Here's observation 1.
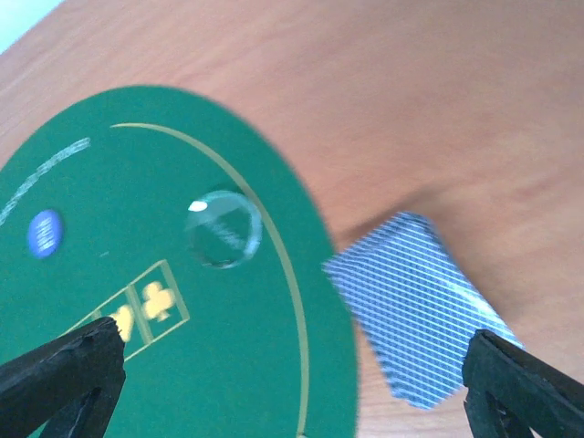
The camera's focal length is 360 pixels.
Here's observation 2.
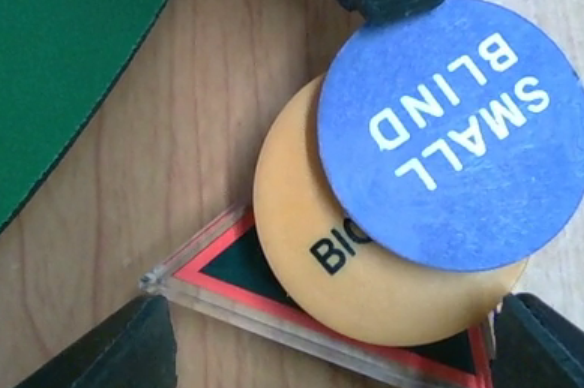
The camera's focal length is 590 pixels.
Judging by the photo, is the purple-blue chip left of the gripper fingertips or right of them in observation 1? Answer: Left
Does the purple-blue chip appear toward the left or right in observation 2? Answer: Right
